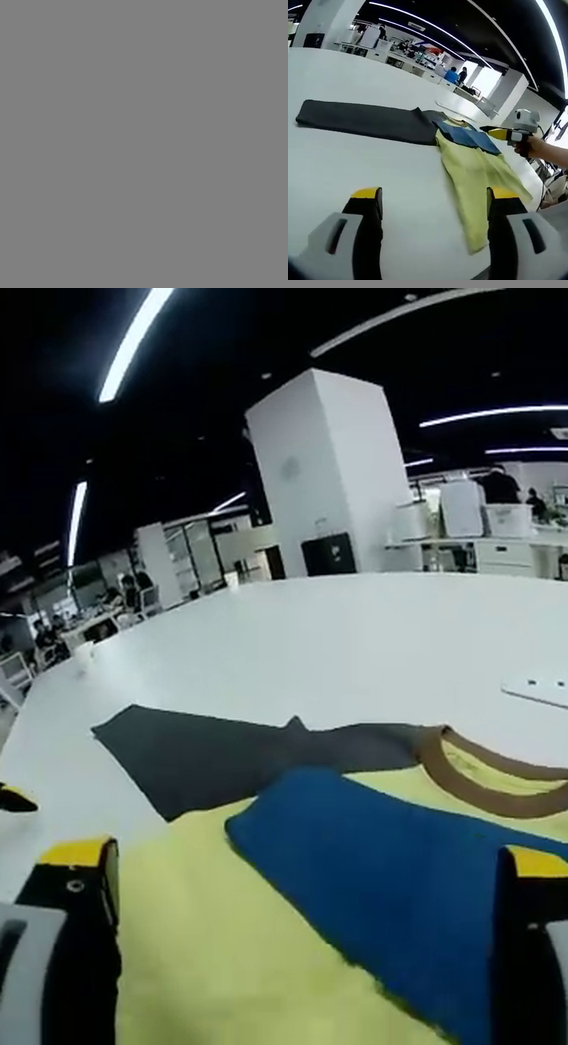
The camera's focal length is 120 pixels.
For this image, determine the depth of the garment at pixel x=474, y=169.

27.6 centimetres

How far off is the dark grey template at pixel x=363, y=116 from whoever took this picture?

23.8 centimetres

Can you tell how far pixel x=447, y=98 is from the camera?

77.8 centimetres

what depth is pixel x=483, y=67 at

508.3 centimetres

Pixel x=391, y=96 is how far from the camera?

38.4 centimetres

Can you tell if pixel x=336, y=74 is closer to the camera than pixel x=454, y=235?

nope

